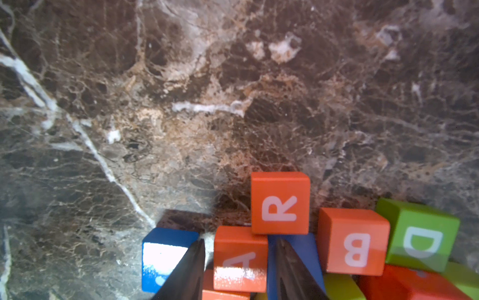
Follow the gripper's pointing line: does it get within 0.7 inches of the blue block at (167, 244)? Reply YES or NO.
NO
